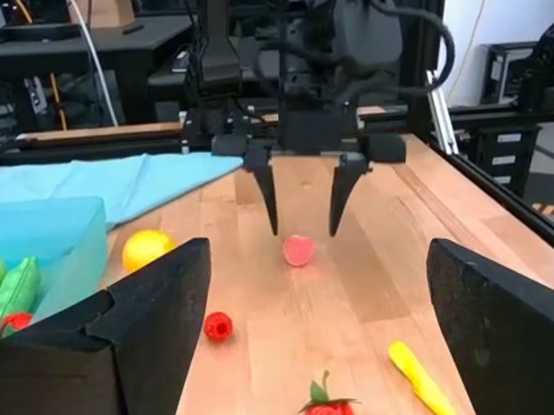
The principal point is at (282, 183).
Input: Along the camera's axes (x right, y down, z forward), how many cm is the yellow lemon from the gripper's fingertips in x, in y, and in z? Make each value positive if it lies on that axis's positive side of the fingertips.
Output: (-13.6, 3.9, 29.8)
